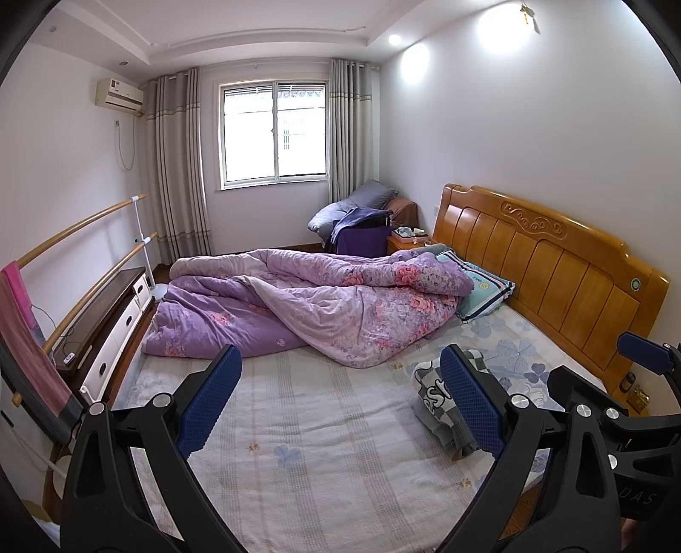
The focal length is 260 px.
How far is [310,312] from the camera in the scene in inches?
43.98

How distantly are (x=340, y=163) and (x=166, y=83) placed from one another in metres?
2.590

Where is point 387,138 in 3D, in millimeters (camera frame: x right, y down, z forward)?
(579, -1709, 2940)

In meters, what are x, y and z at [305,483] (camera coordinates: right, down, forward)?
(-0.102, 0.590, 0.554)

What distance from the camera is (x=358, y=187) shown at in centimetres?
330.9

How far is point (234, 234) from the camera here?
3164 mm

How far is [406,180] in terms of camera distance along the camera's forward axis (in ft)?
8.970

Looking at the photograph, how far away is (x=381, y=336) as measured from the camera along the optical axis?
105.6cm

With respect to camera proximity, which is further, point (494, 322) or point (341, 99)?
point (341, 99)

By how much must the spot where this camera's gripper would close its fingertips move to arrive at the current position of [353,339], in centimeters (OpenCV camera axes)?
(5.0, 24.0, 94.8)

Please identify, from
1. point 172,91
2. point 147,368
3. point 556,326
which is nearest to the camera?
point 147,368

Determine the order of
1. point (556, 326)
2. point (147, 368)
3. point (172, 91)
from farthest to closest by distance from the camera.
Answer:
1. point (172, 91)
2. point (556, 326)
3. point (147, 368)

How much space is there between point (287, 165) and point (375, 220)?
1520mm

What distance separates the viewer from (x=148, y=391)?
0.754 metres

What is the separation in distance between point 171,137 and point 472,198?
10.836 feet

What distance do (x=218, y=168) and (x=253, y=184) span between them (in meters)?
0.516

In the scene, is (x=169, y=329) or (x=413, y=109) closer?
(x=169, y=329)

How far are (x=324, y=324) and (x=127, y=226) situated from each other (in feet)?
8.818

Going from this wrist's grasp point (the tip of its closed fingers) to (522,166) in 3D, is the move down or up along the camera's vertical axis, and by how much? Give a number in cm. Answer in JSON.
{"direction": "up", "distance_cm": 70.0}

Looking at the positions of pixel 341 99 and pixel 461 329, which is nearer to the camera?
pixel 461 329

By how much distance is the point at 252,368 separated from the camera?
0.971 m

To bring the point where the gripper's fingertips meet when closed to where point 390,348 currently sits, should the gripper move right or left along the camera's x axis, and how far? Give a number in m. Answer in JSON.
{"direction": "right", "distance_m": 0.200}

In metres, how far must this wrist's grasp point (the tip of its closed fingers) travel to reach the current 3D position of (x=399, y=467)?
0.736

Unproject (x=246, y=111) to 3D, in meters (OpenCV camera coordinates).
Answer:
(-1.228, -2.095, 2.708)

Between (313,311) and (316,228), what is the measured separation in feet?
5.965

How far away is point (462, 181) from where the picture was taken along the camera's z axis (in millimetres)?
1834

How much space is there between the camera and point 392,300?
117.8 centimetres
